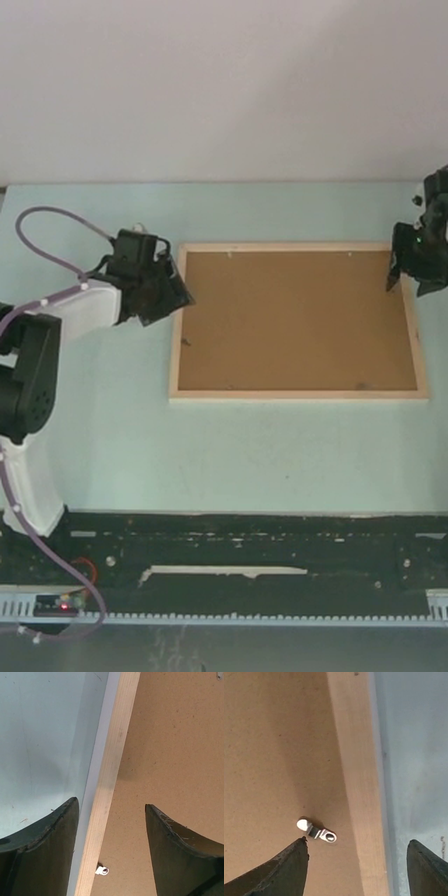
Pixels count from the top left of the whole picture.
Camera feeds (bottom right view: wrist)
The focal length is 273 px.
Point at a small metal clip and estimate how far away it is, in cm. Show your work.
Position in the image: (318, 831)
Edge pixels: (296, 822), (335, 840)
Size in pixels = √((335 − 296)² + (840 − 822)²) = 43 px
True size ≈ 2.6 cm
Distance = focal length × true size / size in pixels = 273 × 2.6 / 43 = 16.5 cm
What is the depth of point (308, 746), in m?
0.140
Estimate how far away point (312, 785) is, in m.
0.152
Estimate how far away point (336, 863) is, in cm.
17.8
